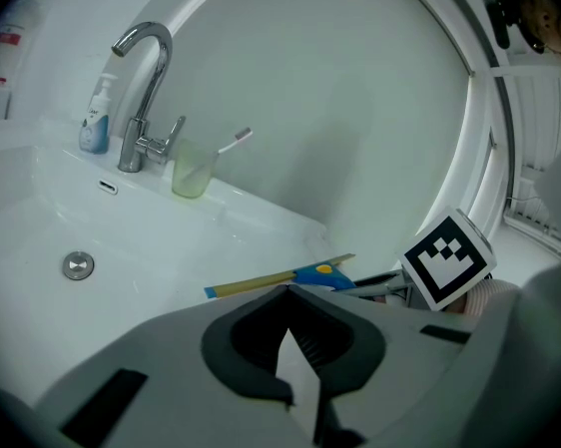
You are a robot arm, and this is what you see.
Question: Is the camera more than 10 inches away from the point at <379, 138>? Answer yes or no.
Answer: Yes.

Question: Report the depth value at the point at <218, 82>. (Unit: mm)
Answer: 328 millimeters.

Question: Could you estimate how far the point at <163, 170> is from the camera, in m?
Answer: 0.274 meters.

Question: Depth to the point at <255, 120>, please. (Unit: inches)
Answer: 15.7 inches.

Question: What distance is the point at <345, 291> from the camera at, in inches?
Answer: 7.0 inches.

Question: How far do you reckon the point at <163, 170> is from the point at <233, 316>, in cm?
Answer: 35.4 centimeters.

